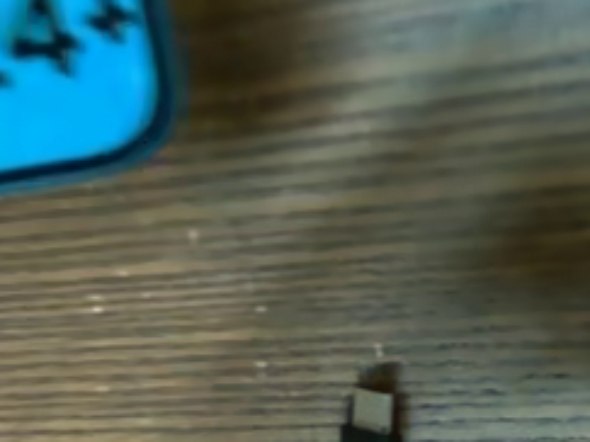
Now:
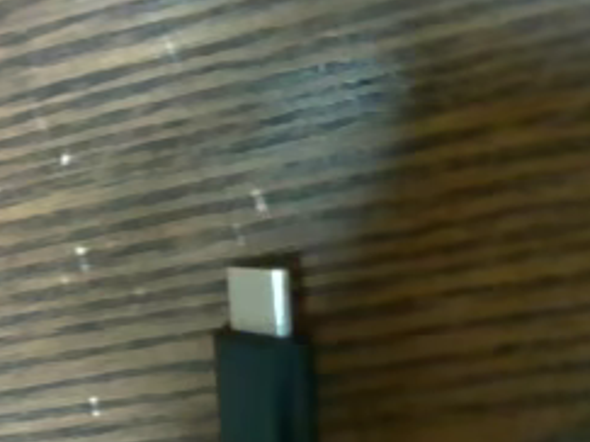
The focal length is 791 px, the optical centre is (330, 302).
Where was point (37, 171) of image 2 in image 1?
[242, 313]
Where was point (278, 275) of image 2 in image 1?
[387, 397]
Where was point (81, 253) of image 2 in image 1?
[261, 366]
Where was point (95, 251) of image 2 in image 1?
[270, 365]
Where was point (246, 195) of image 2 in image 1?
[371, 345]
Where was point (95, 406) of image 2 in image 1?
out of view
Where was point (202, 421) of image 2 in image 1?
out of view
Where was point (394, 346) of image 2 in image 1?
out of view
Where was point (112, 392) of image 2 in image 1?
out of view
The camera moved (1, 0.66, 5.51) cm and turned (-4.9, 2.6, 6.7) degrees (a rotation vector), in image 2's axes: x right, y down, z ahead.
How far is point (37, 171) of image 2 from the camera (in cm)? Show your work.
In image 1: (242, 313)
Lens distortion: small
Corrected for the turn = (242, 313) rotated by (4.9, -2.6, -6.7) degrees = (203, 258)
Shift in x = 203 - 37 = 166 px
Pixels from centre = 203 - 330 = -127 px
Depth = (focal length * move right - pixels from centre * move ahead) / shift = (791 * 1 - (-127) * 5.51) / 166 = (791 - (-699.77)) / 166 = 1490.77 / 166 = 9.0 cm
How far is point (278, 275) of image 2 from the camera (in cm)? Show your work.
In image 1: (387, 397)
Lens distortion: small
Corrected for the turn = (387, 397) rotated by (4.9, -2.6, -6.7) degrees = (357, 324)
Shift in x = 357 - 278 = 79 px
Pixels from centre = 357 - 330 = 27 px
Depth = (focal length * move right - pixels from centre * move ahead) / shift = (791 * 1 - 27 * 5.51) / 79 = (791 - 148.77) / 79 = 642.23 / 79 = 8.1 cm
